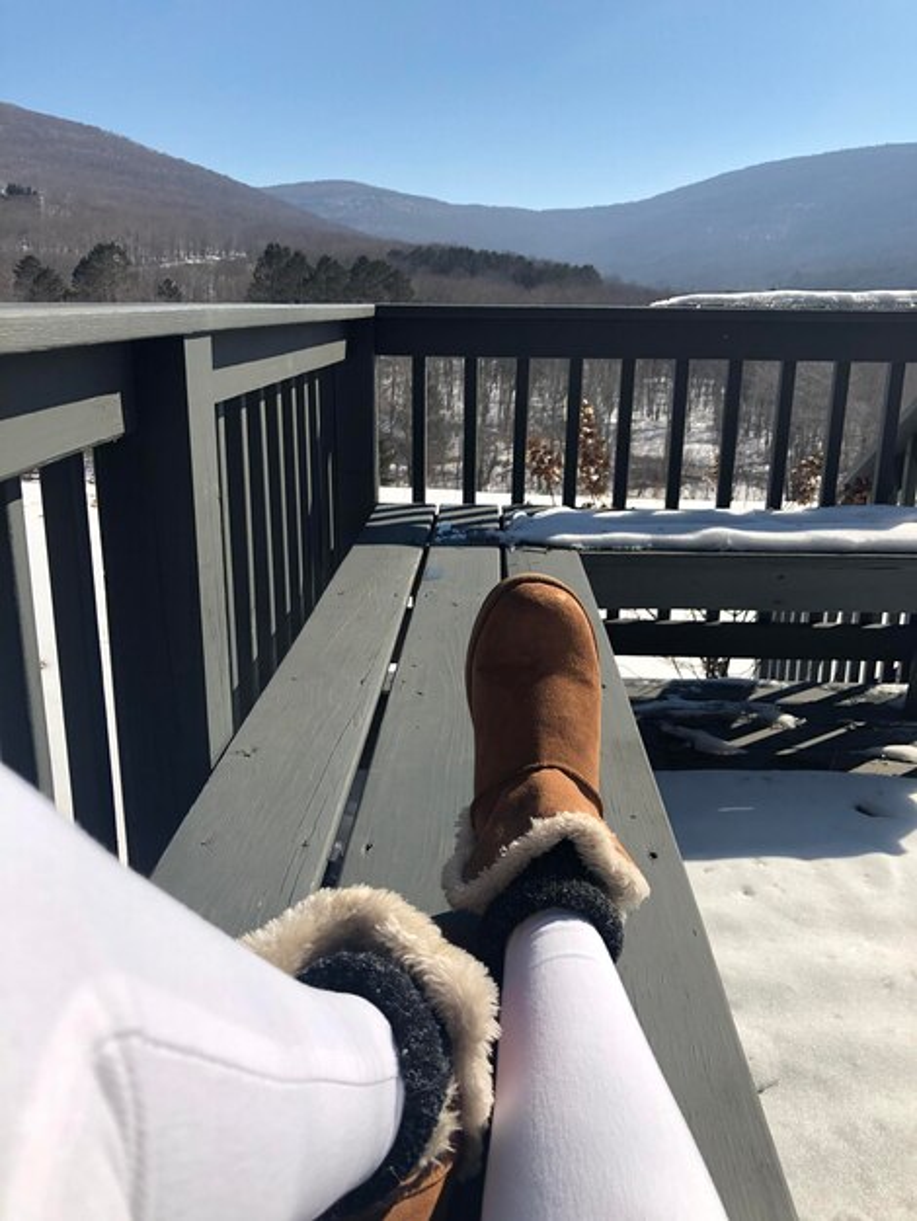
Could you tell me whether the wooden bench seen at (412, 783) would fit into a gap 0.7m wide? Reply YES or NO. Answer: YES
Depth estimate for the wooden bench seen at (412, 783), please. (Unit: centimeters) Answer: 101.7cm
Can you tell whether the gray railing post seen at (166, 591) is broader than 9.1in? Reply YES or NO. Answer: NO
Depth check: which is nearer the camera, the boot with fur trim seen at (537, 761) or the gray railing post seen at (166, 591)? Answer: the boot with fur trim
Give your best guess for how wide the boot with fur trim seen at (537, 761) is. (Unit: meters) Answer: 0.087m
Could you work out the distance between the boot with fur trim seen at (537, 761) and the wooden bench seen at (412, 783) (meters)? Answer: 0.128m
